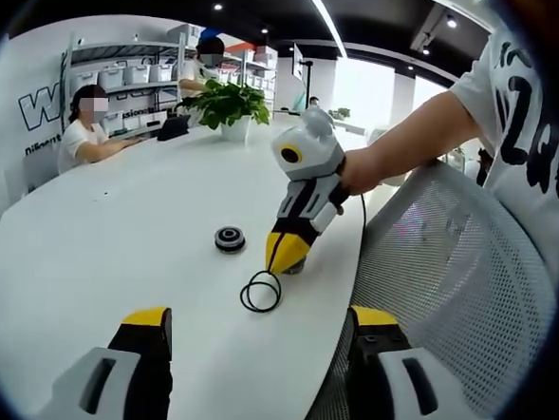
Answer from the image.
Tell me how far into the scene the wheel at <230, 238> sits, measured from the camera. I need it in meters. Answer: 0.270 meters
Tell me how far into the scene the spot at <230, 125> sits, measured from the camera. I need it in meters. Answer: 0.823 meters
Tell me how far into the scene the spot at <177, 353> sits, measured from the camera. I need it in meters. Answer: 0.140 meters
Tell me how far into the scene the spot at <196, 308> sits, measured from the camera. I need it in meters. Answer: 0.192 meters
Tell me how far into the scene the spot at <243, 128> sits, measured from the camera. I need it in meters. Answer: 0.875 meters
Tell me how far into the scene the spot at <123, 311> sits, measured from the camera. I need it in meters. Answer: 0.162 meters
